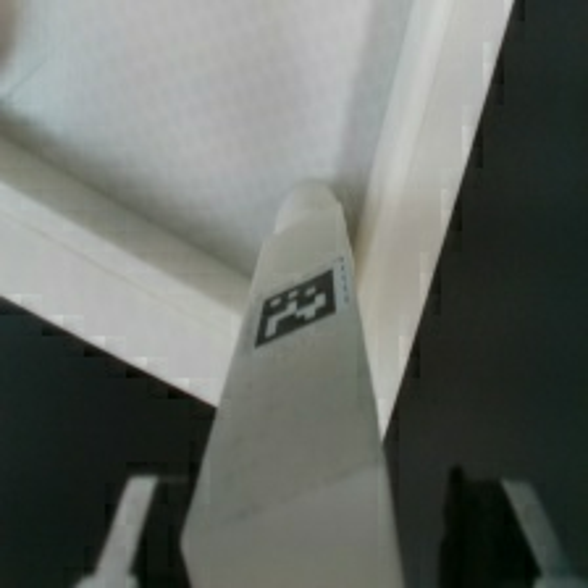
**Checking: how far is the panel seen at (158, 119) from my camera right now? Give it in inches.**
I'd say 7.1 inches.

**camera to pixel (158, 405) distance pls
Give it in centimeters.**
21.3 centimeters from the camera.

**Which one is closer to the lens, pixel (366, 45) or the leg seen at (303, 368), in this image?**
The nearer one is the leg seen at (303, 368).

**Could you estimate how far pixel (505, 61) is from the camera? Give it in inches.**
7.1 inches, roughly.

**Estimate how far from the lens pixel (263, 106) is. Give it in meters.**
It's 0.181 meters away.

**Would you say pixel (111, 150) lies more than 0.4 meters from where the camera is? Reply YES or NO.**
NO.

